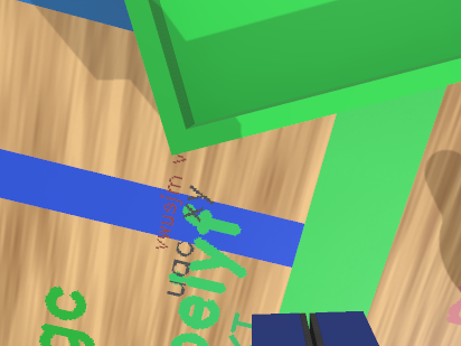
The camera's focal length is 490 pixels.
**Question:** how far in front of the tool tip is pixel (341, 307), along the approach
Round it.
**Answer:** approx. 5 cm

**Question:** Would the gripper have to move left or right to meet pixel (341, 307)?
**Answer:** right

